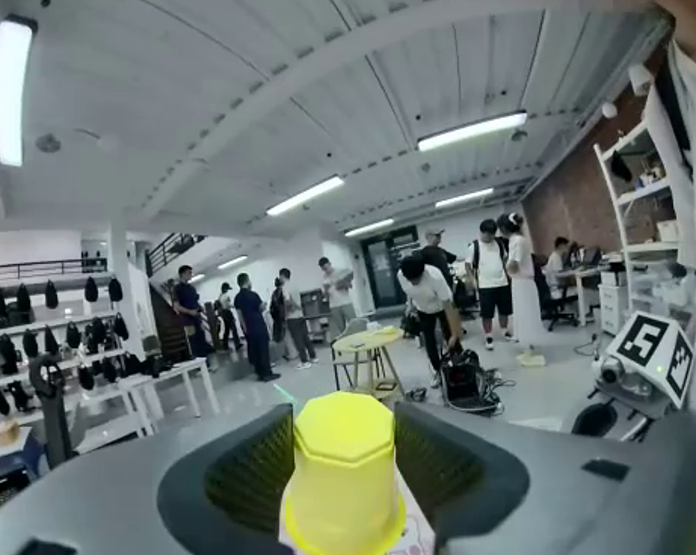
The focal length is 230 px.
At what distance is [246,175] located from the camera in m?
2.81

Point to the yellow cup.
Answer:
[348,490]

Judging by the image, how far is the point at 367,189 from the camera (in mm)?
4224

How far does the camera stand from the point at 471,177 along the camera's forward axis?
436.1 cm

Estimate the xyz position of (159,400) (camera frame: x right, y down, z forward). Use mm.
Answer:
(-2397, 1523, 2145)

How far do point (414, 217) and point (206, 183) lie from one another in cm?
455.6

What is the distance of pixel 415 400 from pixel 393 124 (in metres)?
2.99

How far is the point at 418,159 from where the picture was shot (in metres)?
3.36

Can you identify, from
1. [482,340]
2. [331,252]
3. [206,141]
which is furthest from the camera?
[331,252]

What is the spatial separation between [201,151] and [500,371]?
148.80 inches

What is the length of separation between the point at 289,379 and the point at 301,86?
11.365 ft

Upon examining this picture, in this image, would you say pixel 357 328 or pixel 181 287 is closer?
pixel 357 328

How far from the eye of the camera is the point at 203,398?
103.84 inches

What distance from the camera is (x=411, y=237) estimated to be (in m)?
5.67

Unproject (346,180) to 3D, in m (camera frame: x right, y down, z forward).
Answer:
(-0.022, -1.613, 3.647)

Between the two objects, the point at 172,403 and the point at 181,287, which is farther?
the point at 181,287

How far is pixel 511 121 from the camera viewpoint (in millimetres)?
1883

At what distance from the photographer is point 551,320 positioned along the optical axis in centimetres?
280.9
